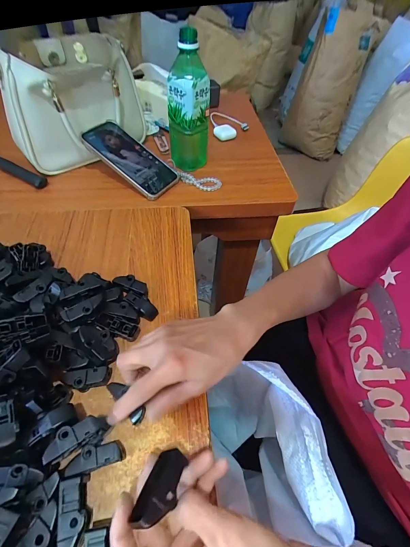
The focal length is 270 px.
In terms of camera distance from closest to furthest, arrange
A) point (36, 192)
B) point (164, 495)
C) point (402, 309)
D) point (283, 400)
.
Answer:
point (164, 495)
point (402, 309)
point (283, 400)
point (36, 192)

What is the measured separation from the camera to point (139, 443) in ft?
0.823

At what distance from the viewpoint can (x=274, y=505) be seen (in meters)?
0.310

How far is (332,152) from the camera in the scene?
1573 mm

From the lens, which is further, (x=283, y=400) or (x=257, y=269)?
(x=257, y=269)

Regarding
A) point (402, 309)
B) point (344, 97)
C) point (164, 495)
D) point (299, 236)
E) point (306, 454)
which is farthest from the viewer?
point (344, 97)

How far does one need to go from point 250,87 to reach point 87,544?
166.0 cm

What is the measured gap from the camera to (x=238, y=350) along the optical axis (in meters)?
0.256

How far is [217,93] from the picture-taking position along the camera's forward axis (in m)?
0.660

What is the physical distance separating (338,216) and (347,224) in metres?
0.289

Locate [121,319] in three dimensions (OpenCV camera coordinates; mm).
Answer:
(-96, 53, 307)

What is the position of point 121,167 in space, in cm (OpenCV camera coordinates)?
(-14.2, -18.0, 45.4)

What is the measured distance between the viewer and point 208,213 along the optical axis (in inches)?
18.64

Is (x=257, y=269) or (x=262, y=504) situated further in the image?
(x=257, y=269)

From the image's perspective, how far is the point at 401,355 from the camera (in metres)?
0.226

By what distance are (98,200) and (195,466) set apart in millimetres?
408

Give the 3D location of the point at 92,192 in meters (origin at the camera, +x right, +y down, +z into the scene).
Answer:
(-0.198, -0.142, 0.470)

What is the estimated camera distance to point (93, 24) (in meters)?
0.984

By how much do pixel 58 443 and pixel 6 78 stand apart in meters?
0.482

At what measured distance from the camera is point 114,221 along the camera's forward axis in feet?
1.377

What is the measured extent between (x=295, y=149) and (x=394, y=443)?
1.640 m

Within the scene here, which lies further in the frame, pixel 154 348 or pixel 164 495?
pixel 154 348

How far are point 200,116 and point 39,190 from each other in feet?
1.001
